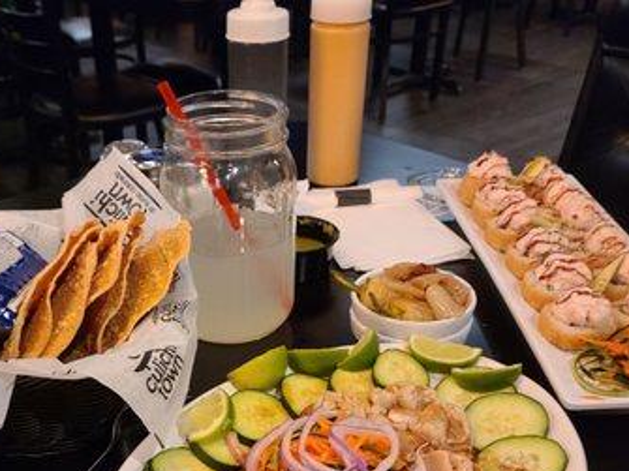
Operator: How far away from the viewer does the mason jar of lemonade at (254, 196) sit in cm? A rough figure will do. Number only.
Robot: 79
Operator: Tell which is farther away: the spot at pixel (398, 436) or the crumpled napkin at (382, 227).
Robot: crumpled napkin at (382, 227)
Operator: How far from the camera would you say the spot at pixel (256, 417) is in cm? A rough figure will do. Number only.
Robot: 69
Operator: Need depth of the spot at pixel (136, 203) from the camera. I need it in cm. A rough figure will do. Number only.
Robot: 74
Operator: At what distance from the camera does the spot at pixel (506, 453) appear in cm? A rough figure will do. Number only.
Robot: 66
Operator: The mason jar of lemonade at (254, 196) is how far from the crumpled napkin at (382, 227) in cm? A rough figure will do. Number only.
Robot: 20
